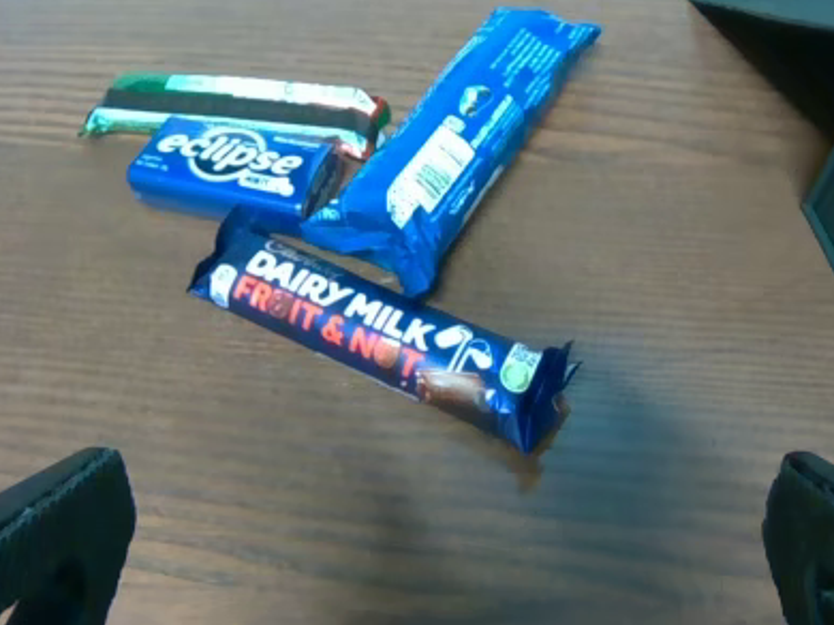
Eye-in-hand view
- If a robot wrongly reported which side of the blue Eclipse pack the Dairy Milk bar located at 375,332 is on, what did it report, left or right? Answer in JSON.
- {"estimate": "left"}
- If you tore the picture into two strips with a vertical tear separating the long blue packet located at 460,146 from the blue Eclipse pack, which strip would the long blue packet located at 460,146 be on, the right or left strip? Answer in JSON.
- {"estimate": "right"}
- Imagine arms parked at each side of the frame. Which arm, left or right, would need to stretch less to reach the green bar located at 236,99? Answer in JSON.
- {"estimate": "left"}
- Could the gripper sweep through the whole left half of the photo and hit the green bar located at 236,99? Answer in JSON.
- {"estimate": "yes"}
